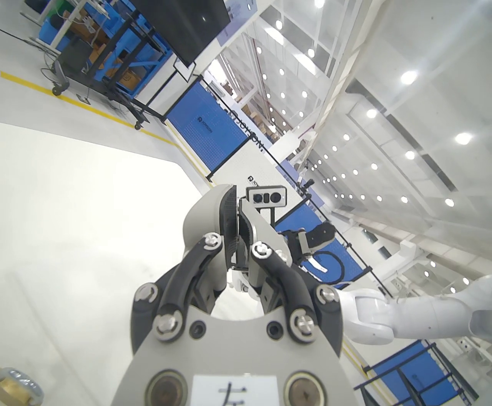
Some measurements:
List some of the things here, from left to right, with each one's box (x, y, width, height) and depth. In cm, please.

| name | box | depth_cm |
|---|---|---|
| cardboard box | [63, 9, 46, 35] | 207.9 |
| blue plastic bin | [84, 3, 39, 34] | 204.6 |
| cardboard box | [89, 45, 52, 45] | 247.7 |
| black monitor | [131, 0, 99, 67] | 189.1 |
| blue barrier panel | [168, 82, 79, 88] | 319.3 |

